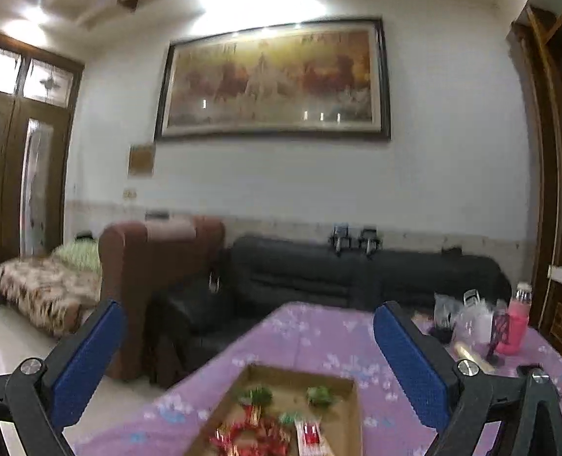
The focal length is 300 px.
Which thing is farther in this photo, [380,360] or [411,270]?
[411,270]

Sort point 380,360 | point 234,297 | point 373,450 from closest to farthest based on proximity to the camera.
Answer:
point 373,450
point 380,360
point 234,297

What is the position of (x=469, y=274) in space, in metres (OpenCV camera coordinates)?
(1.128, 0.282, 1.524)

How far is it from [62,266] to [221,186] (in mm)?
1535

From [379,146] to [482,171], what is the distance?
75.6cm

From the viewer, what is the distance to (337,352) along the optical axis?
654mm

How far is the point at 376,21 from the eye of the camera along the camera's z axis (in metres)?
1.789

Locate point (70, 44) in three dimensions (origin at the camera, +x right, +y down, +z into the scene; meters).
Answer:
(-2.376, -2.126, 2.342)

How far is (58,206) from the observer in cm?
264.0

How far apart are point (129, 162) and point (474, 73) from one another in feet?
9.727

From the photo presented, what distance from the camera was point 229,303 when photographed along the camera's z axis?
172.3 cm

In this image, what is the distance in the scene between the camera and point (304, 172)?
6.615ft

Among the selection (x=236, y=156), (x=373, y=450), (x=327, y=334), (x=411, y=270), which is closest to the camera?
(x=373, y=450)

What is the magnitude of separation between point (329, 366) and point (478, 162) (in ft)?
5.858

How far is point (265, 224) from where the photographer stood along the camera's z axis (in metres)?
2.097

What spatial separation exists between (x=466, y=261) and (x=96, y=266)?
2.654 metres

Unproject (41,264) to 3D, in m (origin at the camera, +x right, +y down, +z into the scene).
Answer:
(-2.001, 0.339, 1.943)

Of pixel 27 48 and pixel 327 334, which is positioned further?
pixel 27 48

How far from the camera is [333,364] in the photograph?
1.939 ft

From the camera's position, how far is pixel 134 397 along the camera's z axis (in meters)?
1.263

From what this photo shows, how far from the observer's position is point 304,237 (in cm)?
201.5

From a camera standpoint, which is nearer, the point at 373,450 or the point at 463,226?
the point at 373,450

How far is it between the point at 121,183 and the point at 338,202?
6.395ft
